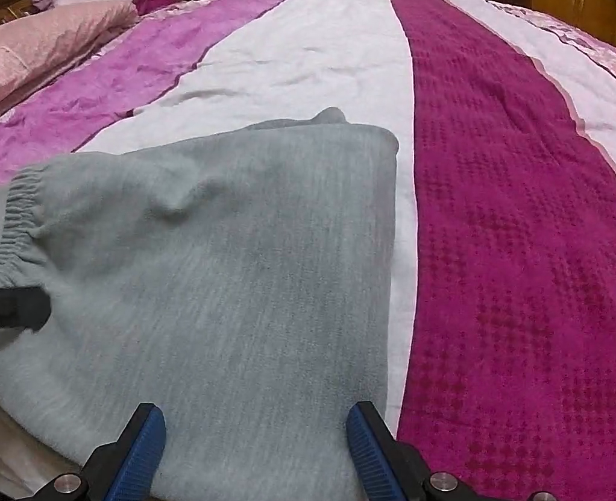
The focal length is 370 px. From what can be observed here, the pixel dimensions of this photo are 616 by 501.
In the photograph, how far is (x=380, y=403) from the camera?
0.113 metres

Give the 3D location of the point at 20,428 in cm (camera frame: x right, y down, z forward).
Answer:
(-12.9, 7.6, 11.4)

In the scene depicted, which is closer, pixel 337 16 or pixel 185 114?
pixel 185 114

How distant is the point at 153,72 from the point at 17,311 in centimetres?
46.3

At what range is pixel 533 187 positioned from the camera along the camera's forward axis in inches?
7.70

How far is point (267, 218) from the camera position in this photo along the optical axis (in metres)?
0.152

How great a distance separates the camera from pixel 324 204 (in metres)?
0.150

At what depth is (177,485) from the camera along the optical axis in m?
0.096

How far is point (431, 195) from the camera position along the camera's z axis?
190 millimetres

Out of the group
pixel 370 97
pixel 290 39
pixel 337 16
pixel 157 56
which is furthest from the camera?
pixel 337 16

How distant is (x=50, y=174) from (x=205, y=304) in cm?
12.3

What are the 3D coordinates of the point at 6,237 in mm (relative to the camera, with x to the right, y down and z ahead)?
(-166, -15, 157)

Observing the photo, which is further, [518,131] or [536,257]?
[518,131]

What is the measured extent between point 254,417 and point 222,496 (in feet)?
0.093

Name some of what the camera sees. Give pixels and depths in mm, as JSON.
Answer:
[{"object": "bed", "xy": [527, 271], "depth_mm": 152}, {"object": "grey pants", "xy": [207, 295], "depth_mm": 138}]

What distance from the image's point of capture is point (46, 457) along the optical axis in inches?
4.31

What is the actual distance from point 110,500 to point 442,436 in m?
0.102

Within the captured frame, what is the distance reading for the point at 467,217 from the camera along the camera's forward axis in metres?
0.177
